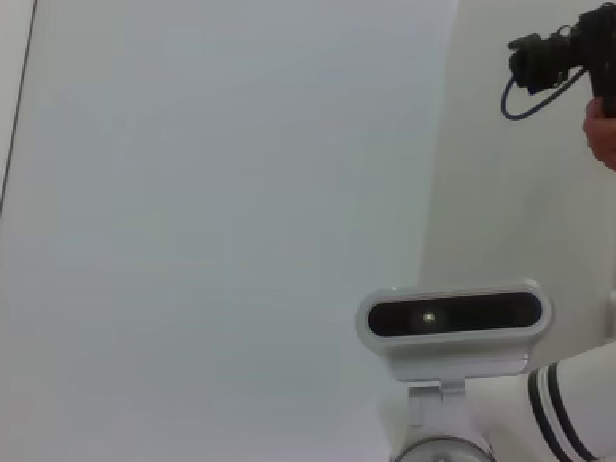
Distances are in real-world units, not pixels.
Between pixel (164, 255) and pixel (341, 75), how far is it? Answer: About 22 cm.
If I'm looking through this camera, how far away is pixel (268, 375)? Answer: About 85 cm.
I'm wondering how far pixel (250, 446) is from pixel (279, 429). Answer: About 3 cm.
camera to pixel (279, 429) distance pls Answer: About 84 cm.
